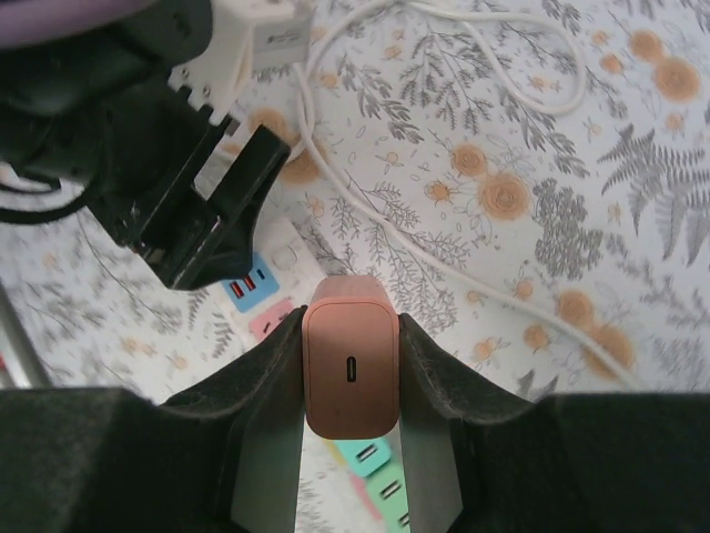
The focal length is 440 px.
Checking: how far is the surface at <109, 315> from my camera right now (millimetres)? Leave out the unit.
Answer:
341
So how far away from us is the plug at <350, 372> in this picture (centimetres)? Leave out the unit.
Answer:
12.3
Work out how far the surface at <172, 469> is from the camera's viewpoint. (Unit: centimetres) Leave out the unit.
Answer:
4.4
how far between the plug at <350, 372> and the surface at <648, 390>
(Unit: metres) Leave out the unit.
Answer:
0.335
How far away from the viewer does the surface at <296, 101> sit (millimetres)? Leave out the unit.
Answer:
376
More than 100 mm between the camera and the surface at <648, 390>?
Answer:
yes
